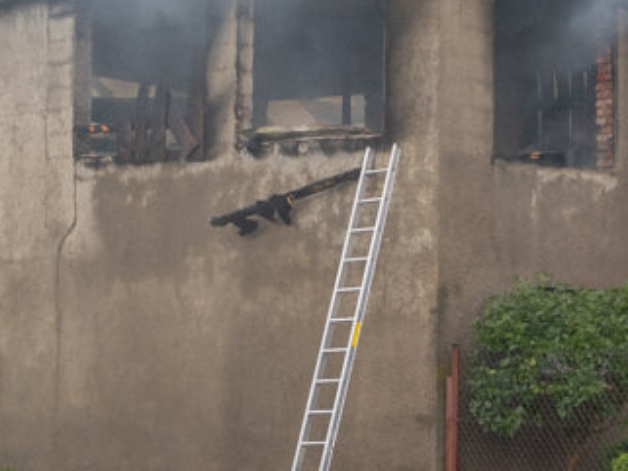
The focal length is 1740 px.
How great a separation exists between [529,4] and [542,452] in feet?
15.4

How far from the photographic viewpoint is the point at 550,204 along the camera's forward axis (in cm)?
1717

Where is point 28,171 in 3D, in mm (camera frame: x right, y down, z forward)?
(-3144, -706, 19003)

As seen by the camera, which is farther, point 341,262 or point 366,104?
point 366,104

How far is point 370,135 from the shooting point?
16.4 m

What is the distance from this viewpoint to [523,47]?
19.5m

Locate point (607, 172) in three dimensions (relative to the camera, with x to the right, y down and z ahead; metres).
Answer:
(2.94, -0.64, 17.84)

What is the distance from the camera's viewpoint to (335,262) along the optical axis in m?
16.5

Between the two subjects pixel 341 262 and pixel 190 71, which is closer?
pixel 341 262

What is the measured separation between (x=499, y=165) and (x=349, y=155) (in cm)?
142

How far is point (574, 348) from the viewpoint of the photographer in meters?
15.5

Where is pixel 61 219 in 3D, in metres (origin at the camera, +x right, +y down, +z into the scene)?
(-2.72, -0.16, 18.66)

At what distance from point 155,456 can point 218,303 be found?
5.66 ft

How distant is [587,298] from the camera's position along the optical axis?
15762 millimetres

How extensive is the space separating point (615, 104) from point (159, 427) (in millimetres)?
5693

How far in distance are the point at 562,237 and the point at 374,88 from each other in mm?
4432

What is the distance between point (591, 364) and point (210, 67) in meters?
5.00

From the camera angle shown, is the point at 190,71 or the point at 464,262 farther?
the point at 190,71

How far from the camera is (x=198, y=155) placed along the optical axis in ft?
57.9

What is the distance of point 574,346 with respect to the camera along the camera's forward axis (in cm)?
1548

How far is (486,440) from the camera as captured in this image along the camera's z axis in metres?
16.3
